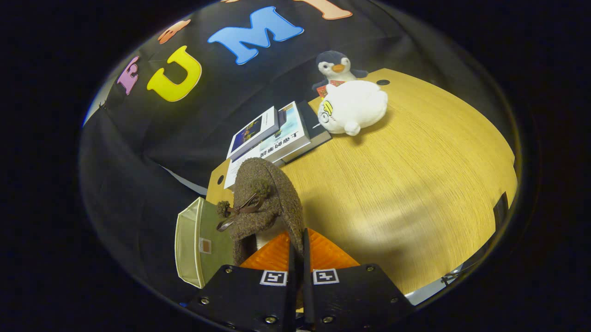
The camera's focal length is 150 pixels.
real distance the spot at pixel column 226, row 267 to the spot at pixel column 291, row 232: 7 centimetres
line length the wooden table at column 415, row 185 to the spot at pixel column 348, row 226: 16 centimetres
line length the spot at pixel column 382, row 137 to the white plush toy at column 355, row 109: 10 centimetres
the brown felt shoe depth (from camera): 14 centimetres
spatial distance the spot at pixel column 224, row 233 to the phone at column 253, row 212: phone not visible
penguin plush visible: yes
